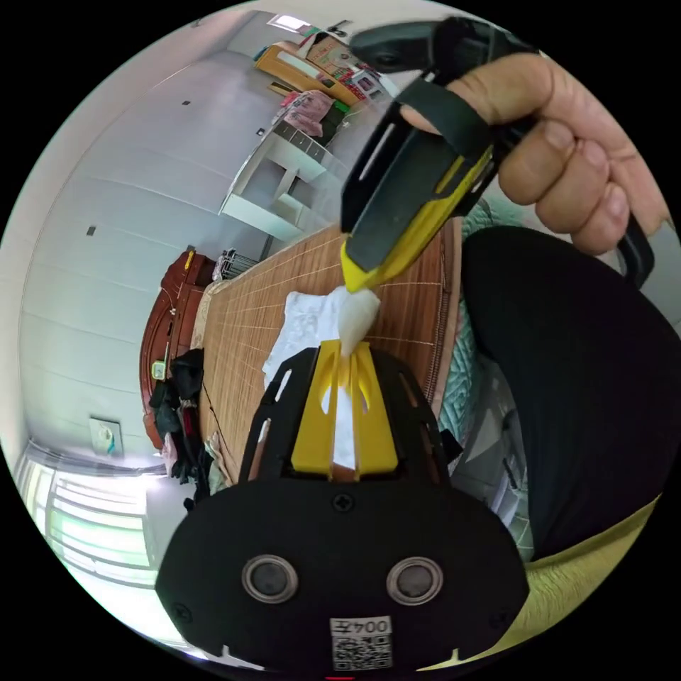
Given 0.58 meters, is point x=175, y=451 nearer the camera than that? nope
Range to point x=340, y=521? 0.04 meters
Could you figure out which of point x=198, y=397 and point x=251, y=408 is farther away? point x=198, y=397
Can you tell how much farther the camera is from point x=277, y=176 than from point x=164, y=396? 0.69 meters
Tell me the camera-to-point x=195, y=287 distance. 1.78 meters
